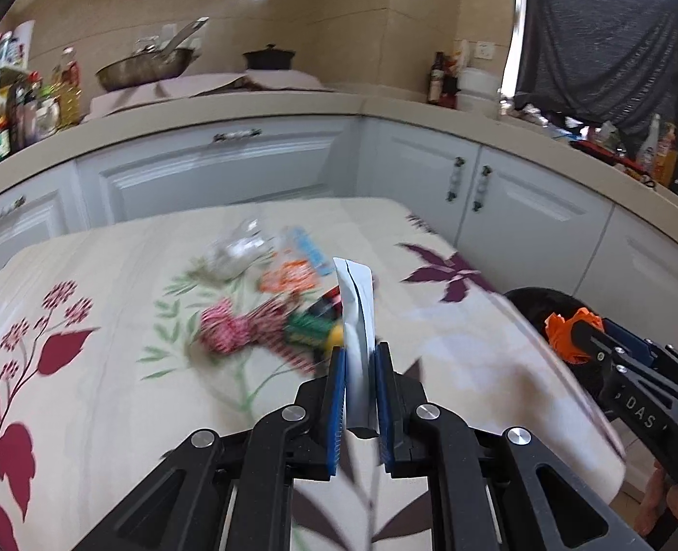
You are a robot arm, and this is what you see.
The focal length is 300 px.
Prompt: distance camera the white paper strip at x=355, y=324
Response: approximately 0.13 meters

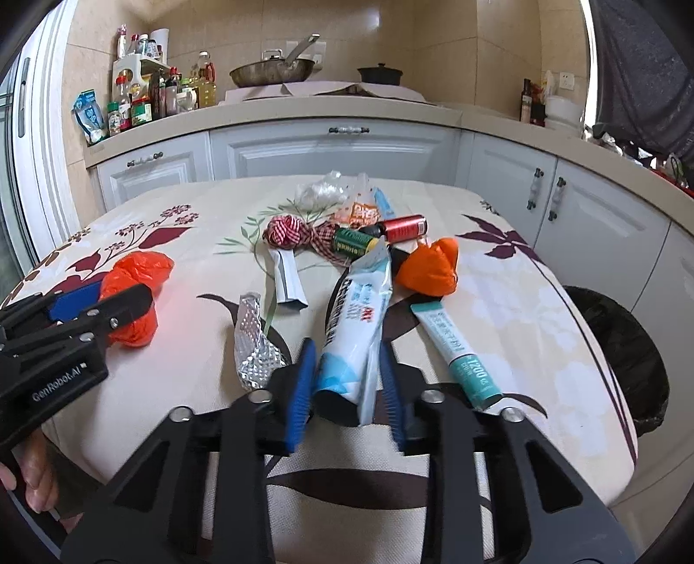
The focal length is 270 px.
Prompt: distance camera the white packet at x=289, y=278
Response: approximately 0.19 meters

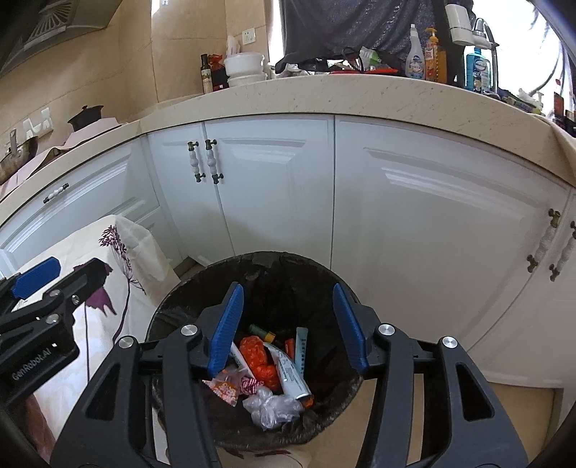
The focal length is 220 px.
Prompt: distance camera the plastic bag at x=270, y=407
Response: approximately 0.21 meters

